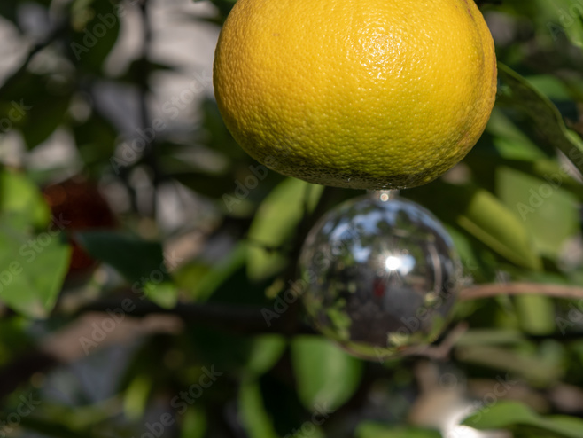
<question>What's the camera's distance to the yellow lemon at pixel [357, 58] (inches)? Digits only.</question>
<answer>15.0</answer>
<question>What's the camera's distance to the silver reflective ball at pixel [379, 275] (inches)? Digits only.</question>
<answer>19.9</answer>
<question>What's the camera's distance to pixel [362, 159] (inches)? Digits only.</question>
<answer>15.2</answer>
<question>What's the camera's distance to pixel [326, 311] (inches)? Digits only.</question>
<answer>20.0</answer>
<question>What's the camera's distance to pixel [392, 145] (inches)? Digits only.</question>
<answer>15.2</answer>
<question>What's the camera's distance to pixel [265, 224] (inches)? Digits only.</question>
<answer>27.3</answer>
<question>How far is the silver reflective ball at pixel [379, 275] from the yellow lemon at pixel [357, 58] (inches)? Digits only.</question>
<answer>6.1</answer>
